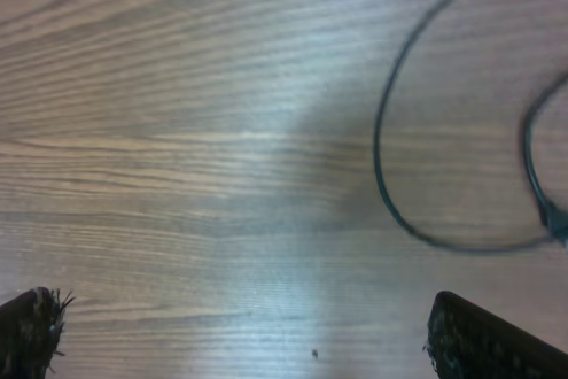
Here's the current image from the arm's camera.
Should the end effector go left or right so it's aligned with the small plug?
Right.
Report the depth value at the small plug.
~263 millimetres.
